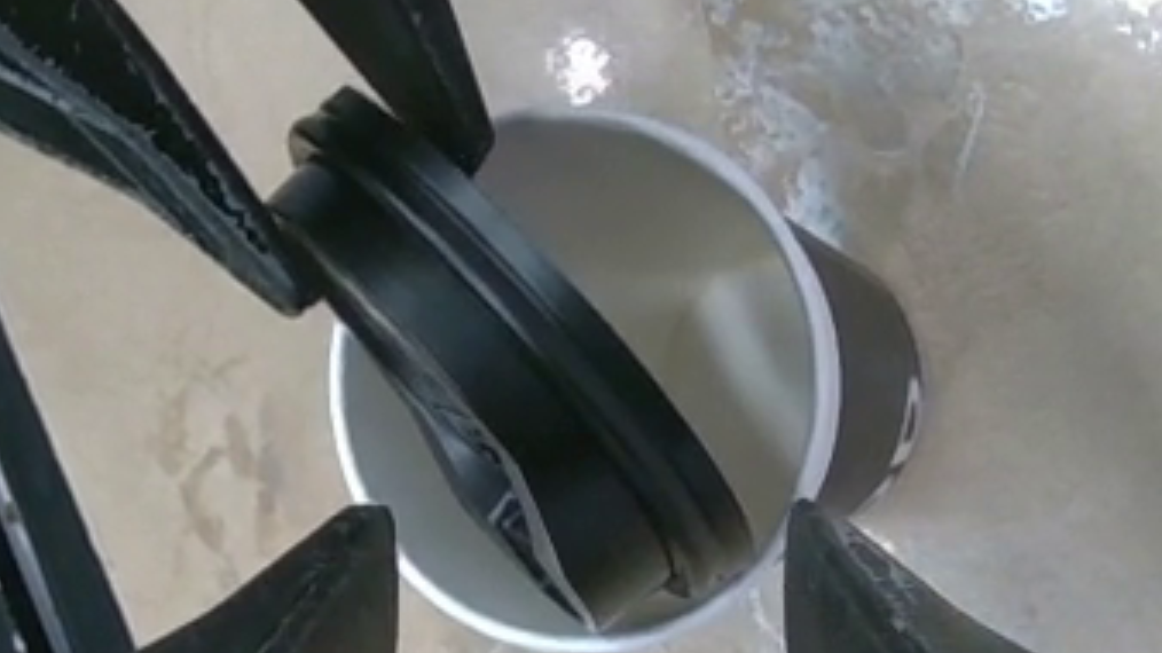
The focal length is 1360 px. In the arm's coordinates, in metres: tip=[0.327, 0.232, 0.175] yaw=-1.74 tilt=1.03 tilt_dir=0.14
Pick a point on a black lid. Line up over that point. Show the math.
Black lid: pixel (558, 438)
Spot straight below the gripper: (656, 528)
Offset right in the image ≈ -0.009 m
Offset up in the image ≈ 0.011 m
Image right, in the arm's axes = (cos(yaw), sin(yaw)) = (cos(-1.74), sin(-1.74)) = (-0.168, -0.986)
Image up, in the arm's axes = (-sin(yaw), cos(yaw)) = (0.986, -0.168)
Move = offset right · image right + offset up · image up = -0.009 · (-0.168, -0.986) + 0.011 · (0.986, -0.168) = (0.012, 0.007) m
New position = tip + move = (0.327, 0.232) + (0.012, 0.007) = (0.339, 0.239) m
Distance to move = √(0.012² + 0.007²) = 0.014 m
Lined up to begin with (within 0.02 m)? 0.014 < 0.02, so yes
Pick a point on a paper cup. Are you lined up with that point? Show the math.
Paper cup: pixel (826, 383)
Spot straight below the gripper: (656, 528)
Offset right in the image ≈ 0.010 m
Offset up in the image ≈ 0.020 m
Image right, in the arm's axes = (cos(yaw), sin(yaw)) = (cos(-1.74), sin(-1.74)) = (-0.168, -0.986)
Image up, in the arm's axes = (-sin(yaw), cos(yaw)) = (0.986, -0.168)
Move = offset right · image right + offset up · image up = 0.010 · (-0.168, -0.986) + 0.020 · (0.986, -0.168) = (0.018, -0.013) m
New position = tip + move = (0.327, 0.232) + (0.018, -0.013) = (0.345, 0.219) m
Distance to move = √(0.018² + (-0.013)²) = 0.022 m
Lined up (within 0.02 m)? 0.022 ≥ 0.02, so no
